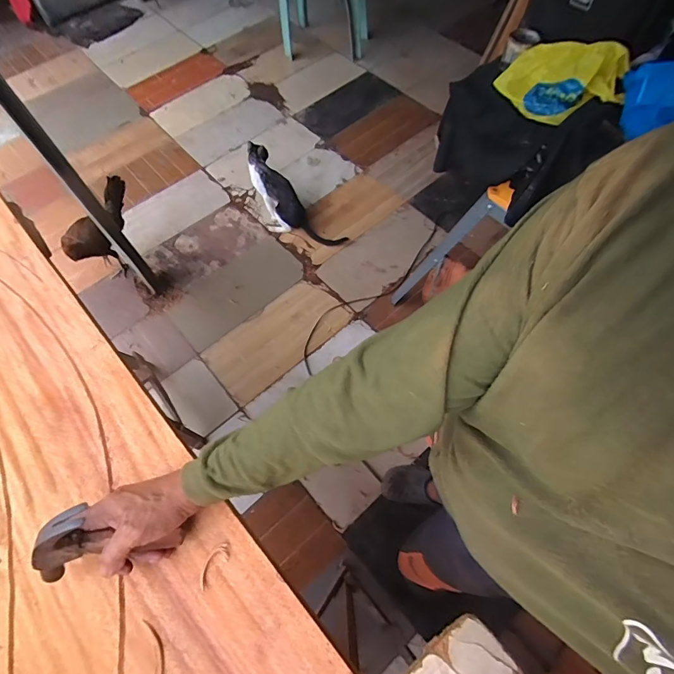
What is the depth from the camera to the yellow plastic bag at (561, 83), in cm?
81.3
